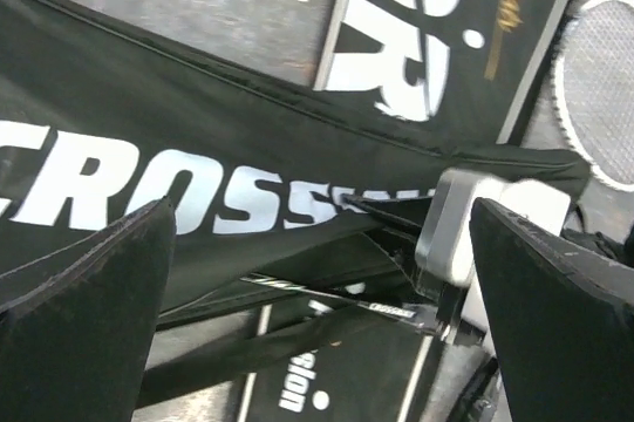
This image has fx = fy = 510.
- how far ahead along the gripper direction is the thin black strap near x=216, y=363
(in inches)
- around 0.5 in
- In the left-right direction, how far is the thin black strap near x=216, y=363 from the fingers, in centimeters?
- left 6.7 cm
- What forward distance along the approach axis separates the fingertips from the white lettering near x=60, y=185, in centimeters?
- around 8.3 cm
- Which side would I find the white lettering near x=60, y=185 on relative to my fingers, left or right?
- left
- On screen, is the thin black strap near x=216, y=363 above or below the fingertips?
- below
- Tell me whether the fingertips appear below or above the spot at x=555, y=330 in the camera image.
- above
